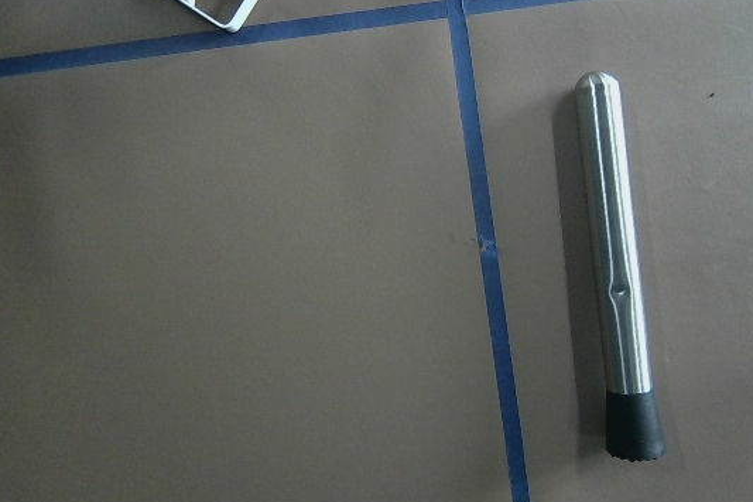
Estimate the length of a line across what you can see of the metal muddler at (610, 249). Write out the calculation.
Physical size: about 20.9 cm
Endpoints: (588, 74), (637, 460)
Size in the image = sqrt((637 - 588)^2 + (460 - 74)^2) = 389 px
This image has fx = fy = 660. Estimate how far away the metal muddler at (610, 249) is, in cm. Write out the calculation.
Depth = focal length * physical size / size in the image = 660 * 20.9 / 389 = 35.5 cm
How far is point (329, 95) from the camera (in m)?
0.363
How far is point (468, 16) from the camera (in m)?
0.364
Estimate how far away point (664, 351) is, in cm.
37.1
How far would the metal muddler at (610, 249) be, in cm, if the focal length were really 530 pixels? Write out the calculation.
Depth = focal length * physical size / size in the image = 530 * 20.9 / 389 = 28.5 cm
